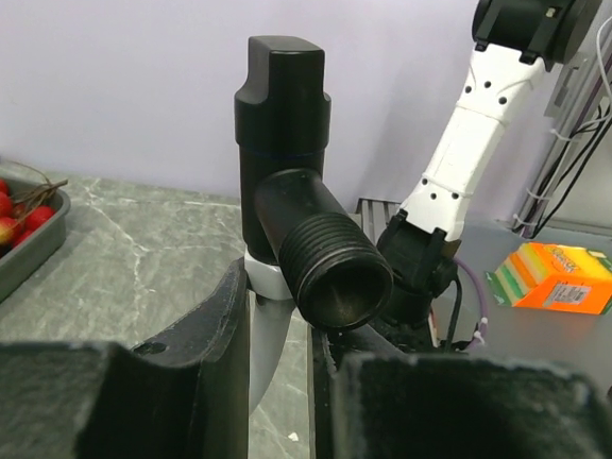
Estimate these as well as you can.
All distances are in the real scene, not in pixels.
The distance separating the spot at (109, 289) and the spot at (491, 236) is roughly 618 mm.
In the comparison between the spot at (564, 7) and the spot at (583, 241), the closer to the camera is the spot at (564, 7).
Looking at the spot at (547, 356) and the spot at (491, 236), the one further back is the spot at (491, 236).
